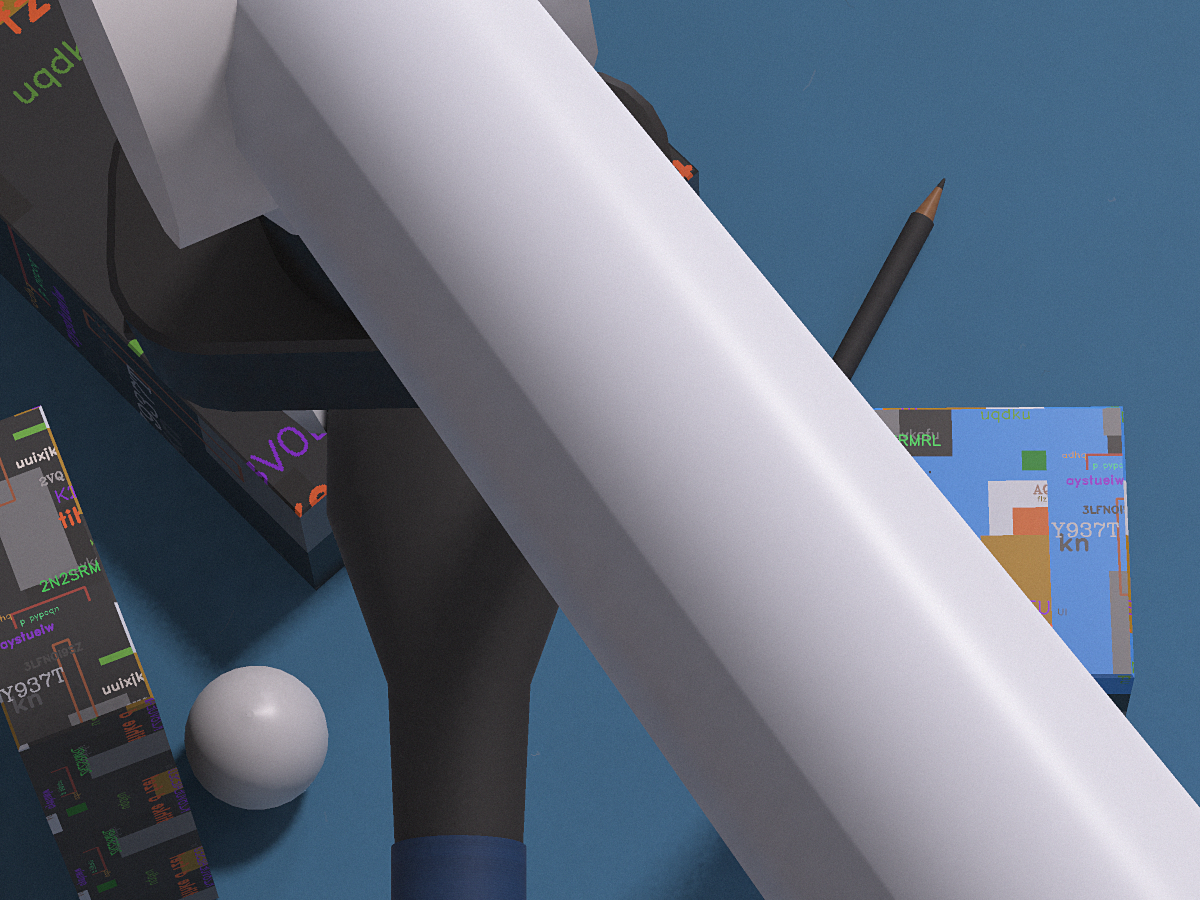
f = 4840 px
1. Guess how far the ball seen at x=256, y=737 is from the lens. Round it.
142 cm
2. From this vantage point, how far off is the pen seen at x=887, y=284? Round it.
151 cm
3. Quick check: how far is the ball seen at x=256, y=737 from the pen seen at x=887, y=284? Round it.
25 cm
4. The spot at x=293, y=353 or the spot at x=100, y=346: which one is nearer the camera?
The spot at x=293, y=353
5. Depth reading at the spot at x=150, y=869? Round it.
140 cm
